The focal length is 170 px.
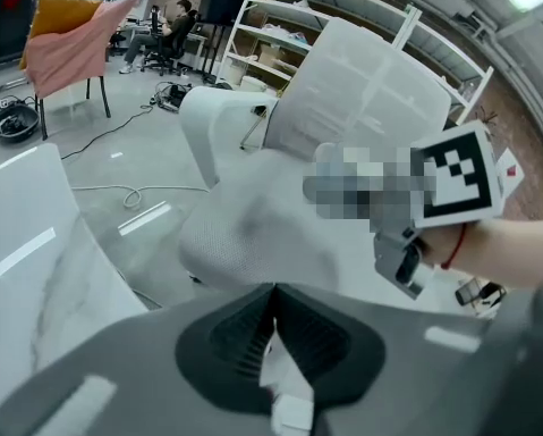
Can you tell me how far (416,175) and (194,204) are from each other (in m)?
0.767

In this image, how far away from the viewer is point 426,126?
1.109 feet

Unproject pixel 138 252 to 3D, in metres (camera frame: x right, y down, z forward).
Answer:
(-0.446, 0.127, 0.497)

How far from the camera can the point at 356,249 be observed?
0.330m

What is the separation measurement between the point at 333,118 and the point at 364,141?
0.107 meters

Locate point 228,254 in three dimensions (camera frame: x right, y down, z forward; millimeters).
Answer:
(-58, 50, 227)

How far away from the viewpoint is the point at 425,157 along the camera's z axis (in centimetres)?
8.1

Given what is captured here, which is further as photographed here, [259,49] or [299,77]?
[259,49]

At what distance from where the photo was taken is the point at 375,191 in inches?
5.20

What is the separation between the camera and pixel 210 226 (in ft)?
0.792

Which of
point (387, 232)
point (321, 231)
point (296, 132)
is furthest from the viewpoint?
point (296, 132)

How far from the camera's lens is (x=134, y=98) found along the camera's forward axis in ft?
3.661

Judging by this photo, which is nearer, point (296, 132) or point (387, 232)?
point (387, 232)

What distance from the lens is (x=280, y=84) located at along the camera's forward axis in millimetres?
2020

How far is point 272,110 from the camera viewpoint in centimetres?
39.7

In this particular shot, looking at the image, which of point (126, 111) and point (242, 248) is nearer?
point (242, 248)

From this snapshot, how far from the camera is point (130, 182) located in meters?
0.646

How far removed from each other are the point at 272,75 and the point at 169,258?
265.2 centimetres

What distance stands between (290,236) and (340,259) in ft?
0.338

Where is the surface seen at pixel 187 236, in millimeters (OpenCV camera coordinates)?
(-116, 28, 226)

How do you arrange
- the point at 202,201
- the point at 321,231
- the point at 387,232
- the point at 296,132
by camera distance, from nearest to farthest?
1. the point at 387,232
2. the point at 202,201
3. the point at 321,231
4. the point at 296,132

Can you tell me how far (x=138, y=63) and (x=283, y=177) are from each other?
11.970 feet

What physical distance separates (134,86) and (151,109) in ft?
2.536
